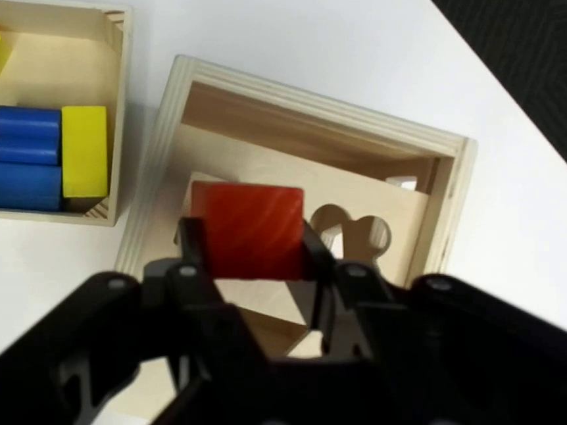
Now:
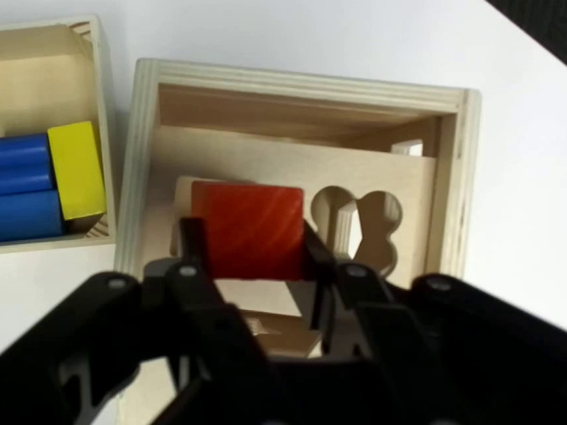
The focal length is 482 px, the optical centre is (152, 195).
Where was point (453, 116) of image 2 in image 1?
[451, 159]
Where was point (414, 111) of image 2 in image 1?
[416, 149]
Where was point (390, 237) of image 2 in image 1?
[376, 260]
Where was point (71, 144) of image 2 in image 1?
[83, 125]
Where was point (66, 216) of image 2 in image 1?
[66, 193]
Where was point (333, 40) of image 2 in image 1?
[342, 73]
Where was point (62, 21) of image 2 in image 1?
[99, 6]
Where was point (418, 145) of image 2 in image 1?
[412, 181]
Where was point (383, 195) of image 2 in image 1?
[374, 221]
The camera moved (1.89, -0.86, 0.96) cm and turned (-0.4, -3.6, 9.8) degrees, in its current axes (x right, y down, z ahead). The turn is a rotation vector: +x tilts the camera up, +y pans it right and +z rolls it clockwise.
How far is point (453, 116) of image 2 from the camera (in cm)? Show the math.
Same point in image 1: (451, 159)
Lens distortion: small
Corrected for the turn = (451, 159) rotated by (0.4, 3.6, -9.8) degrees = (483, 99)
Parallax in x = 483 - 453 = 30 px
Pixels from centre = 483 - 152 = 331 px
Depth = (focal length * move right - pixels from centre * move ahead) / parallax = (482 * 1.89 - 331 * 0.96) / 30 = (910.98 - 317.76) / 30 = 593.22 / 30 = 19.8 cm
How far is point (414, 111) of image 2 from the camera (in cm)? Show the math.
Same point in image 1: (416, 149)
Lens distortion: small
Corrected for the turn = (416, 149) rotated by (0.4, 3.6, -9.8) degrees = (444, 95)
Parallax in x = 444 - 414 = 30 px
Pixels from centre = 444 - 152 = 292 px
Depth = (focal length * move right - pixels from centre * move ahead) / parallax = (482 * 1.89 - 292 * 0.96) / 30 = (910.98 - 280.32) / 30 = 630.66 / 30 = 21.0 cm
